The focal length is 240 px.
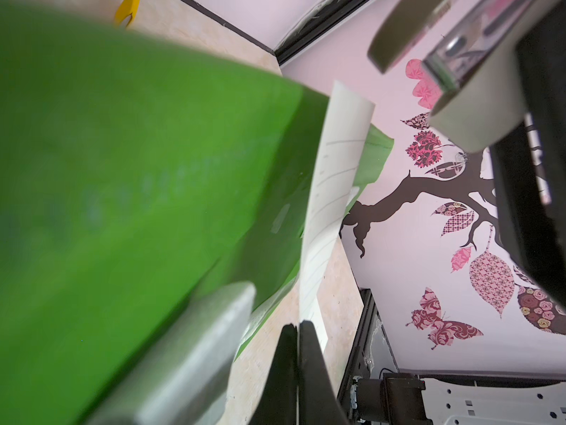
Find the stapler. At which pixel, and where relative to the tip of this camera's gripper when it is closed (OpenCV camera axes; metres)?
(466,111), offset (0.046, -0.074, -0.034)

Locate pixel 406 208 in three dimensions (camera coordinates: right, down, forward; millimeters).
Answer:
(363, -13, 679)

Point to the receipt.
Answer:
(334,176)

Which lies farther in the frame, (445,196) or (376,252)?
(376,252)

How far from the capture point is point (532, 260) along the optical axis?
0.088m

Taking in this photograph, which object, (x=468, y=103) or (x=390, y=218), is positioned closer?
(x=468, y=103)

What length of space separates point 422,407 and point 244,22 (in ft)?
2.551

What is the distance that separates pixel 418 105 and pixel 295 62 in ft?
1.253

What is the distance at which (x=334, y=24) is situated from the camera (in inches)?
25.67

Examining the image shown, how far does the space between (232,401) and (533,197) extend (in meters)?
0.320

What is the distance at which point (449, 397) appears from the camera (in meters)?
0.364

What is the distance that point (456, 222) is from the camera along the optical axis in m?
0.628

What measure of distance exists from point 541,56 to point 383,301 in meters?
0.839

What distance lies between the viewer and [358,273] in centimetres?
79.5

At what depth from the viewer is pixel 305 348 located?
0.078m

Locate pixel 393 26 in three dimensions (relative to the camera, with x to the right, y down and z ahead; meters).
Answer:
(0.029, -0.045, 0.059)

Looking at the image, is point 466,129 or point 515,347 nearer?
point 466,129

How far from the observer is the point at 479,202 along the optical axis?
592 mm

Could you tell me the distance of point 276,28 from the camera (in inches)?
23.83
